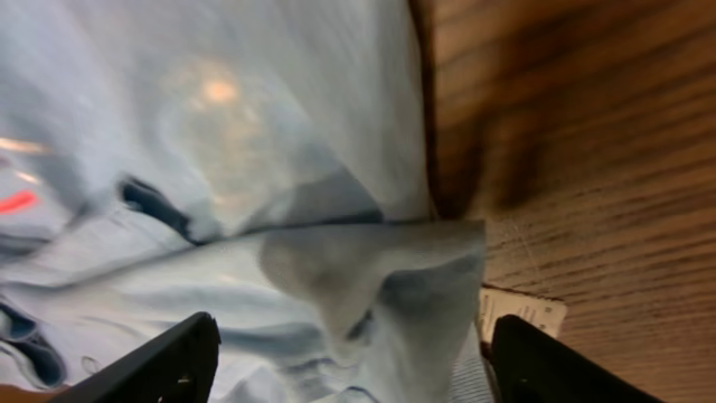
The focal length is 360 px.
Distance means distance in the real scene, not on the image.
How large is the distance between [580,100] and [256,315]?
130 mm

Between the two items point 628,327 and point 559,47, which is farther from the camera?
point 628,327

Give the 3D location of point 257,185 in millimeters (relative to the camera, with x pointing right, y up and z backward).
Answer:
(-32, 5, -120)

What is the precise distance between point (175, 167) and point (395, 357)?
10.1cm

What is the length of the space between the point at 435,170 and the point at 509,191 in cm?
2.3

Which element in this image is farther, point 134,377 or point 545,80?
point 545,80

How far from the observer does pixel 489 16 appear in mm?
91

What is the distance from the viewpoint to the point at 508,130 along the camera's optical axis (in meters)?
0.102

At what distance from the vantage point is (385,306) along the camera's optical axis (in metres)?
0.113

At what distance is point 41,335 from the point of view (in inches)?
8.87

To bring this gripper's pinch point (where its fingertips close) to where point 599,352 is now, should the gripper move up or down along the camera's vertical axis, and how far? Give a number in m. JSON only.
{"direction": "down", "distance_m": 0.019}

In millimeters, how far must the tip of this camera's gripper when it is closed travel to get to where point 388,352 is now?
31

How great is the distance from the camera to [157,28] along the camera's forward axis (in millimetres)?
100

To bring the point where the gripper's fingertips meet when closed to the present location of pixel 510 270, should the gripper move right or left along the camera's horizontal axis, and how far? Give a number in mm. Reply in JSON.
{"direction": "right", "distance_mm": 53}

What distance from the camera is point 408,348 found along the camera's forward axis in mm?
115

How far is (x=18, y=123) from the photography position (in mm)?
123

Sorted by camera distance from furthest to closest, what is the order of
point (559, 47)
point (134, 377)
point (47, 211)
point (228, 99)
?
point (47, 211) → point (228, 99) → point (559, 47) → point (134, 377)

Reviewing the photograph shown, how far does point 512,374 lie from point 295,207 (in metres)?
0.077

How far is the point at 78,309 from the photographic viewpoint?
0.180 meters

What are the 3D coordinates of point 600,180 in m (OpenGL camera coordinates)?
(0.069, 0.005, -0.101)

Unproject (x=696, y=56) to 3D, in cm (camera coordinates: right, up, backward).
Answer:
(7.9, 3.3, -8.3)

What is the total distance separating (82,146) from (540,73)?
0.152 metres

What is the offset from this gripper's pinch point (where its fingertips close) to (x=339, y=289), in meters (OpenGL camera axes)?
(-0.004, 0.009, -0.011)

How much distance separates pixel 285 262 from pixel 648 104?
0.348 ft

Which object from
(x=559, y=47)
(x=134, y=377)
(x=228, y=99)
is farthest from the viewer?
(x=228, y=99)

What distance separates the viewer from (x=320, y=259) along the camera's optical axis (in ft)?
0.353

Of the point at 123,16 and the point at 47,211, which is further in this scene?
the point at 47,211
